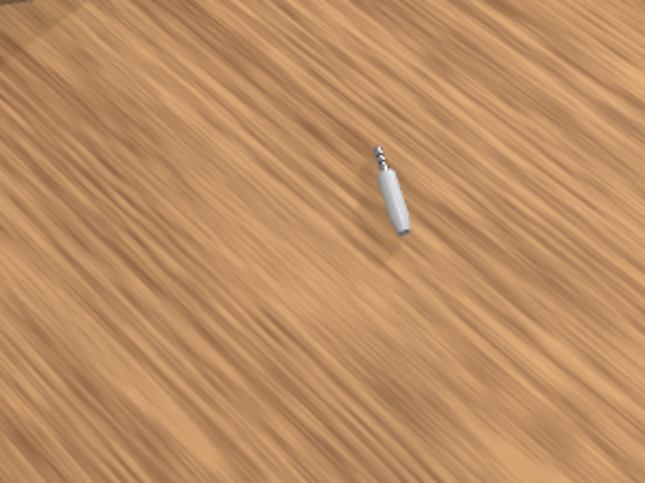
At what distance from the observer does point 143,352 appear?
51.3 cm

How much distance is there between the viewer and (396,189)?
52.8 cm

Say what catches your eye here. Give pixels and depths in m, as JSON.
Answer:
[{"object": "plug", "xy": [392, 195], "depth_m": 0.526}]

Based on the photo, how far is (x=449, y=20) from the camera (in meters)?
0.571

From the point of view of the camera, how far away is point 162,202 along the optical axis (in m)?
0.542

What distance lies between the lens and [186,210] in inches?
21.24
